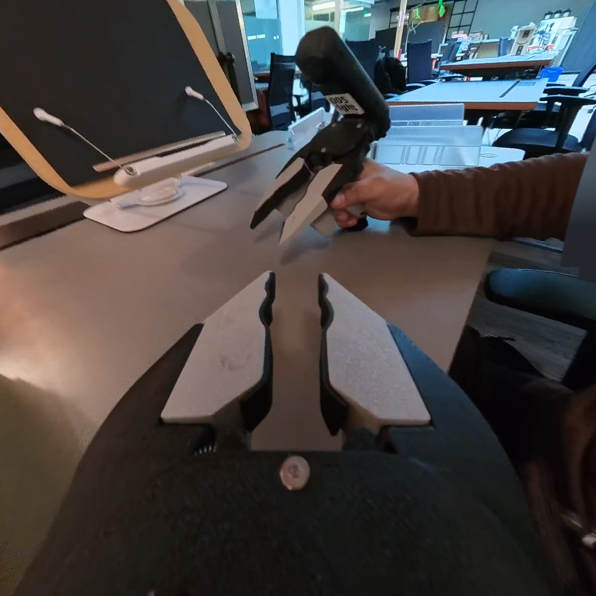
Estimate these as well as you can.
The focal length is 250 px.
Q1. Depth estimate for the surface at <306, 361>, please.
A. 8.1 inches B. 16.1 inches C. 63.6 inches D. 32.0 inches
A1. A

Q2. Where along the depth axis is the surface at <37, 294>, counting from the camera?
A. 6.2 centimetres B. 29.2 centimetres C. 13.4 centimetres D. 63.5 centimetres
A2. B

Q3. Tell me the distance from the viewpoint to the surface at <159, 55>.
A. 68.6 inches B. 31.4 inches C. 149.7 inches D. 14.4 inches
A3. D

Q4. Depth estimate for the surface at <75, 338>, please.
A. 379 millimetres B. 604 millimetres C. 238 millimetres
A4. C

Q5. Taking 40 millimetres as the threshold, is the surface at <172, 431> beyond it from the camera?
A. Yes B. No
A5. A

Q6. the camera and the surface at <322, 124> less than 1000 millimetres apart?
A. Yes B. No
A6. A

